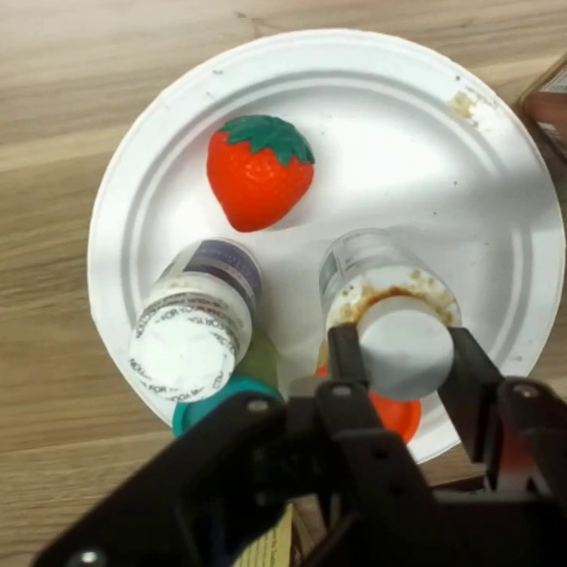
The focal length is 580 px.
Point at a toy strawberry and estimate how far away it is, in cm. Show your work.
Location: (260, 160)
Edge pixels: (234, 119), (285, 214)
Size in the image = √((285 − 234)² + (214 − 119)²) = 108 px
True size ≈ 4.3 cm
Depth = focal length × true size / size in the image = 580 × 4.3 / 108 = 23.1 cm
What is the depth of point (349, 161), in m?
0.264
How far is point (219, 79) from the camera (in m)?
0.235
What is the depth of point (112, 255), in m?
0.264
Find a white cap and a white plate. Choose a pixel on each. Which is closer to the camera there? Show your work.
White cap: at (407, 347), depth ≈ 15.6 cm
White plate: at (431, 172), depth ≈ 26.5 cm
Comparison: 15.6 < 26.5
Answer: white cap
